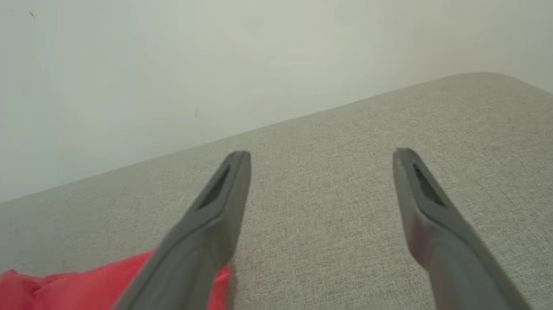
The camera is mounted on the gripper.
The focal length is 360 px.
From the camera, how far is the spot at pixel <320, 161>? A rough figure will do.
Approx. 0.38 metres.
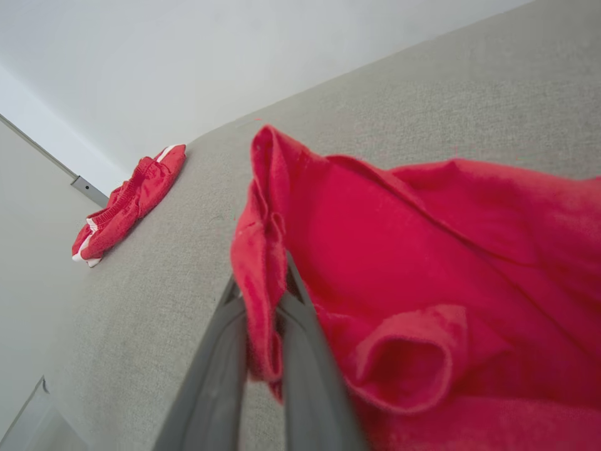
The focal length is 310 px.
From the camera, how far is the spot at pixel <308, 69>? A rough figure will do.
Approx. 0.58 metres.
